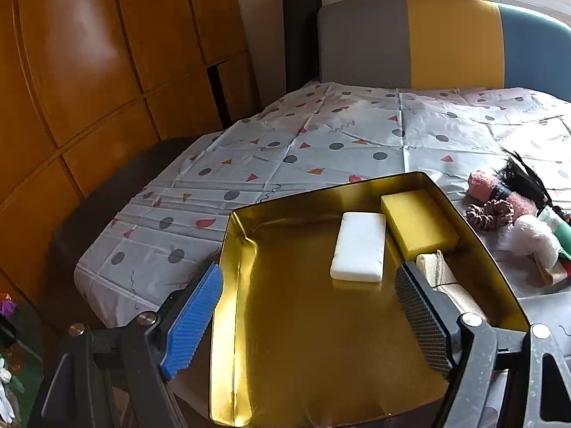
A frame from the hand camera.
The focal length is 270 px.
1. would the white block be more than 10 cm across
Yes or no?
No
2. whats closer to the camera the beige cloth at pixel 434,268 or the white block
The beige cloth
